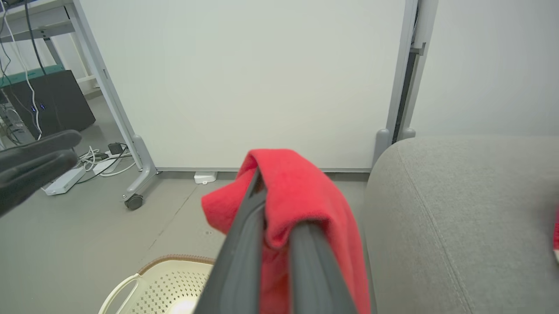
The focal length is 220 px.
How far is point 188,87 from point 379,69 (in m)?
0.622

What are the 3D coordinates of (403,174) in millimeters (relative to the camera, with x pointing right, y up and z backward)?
(225, -31, -373)

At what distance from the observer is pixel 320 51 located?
617 millimetres

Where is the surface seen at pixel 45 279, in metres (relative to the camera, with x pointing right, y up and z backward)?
(-0.721, -0.384, -0.613)

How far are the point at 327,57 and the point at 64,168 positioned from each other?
2.109ft

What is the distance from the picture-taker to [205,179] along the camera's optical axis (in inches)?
37.52

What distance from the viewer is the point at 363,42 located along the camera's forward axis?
58.9cm

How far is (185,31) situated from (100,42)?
327 mm

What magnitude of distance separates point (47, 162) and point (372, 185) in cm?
52.0

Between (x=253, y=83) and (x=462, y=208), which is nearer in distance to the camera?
(x=462, y=208)

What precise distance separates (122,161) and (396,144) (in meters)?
1.373

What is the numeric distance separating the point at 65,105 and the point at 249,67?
1920mm

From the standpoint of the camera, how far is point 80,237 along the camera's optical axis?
0.753 m

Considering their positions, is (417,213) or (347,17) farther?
(347,17)

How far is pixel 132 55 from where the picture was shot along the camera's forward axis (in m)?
0.703

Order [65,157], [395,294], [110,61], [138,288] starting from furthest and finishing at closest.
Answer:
[110,61]
[138,288]
[395,294]
[65,157]

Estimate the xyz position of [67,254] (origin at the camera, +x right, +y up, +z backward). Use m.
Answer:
(-0.715, -0.336, -0.689)

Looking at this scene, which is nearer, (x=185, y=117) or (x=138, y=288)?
(x=138, y=288)

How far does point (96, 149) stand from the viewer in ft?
4.577

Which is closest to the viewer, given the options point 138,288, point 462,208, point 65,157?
point 65,157

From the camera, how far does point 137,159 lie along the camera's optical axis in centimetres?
108.6

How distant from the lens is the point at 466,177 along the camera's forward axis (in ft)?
1.004

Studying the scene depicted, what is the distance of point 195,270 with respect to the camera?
1.570 ft
